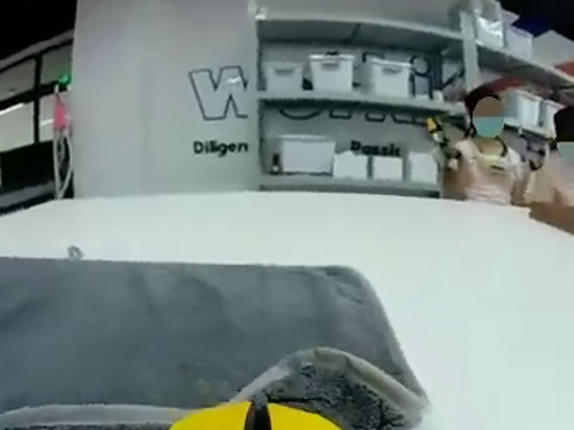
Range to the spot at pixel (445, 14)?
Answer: 243.1 centimetres
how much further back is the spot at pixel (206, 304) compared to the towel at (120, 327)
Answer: 4.7 centimetres
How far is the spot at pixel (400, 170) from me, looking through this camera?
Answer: 237.1 centimetres
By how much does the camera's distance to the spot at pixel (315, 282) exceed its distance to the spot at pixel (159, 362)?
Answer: 13.2 centimetres
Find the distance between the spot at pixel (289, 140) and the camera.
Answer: 228.5 centimetres
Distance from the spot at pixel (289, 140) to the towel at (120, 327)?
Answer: 216.0 centimetres
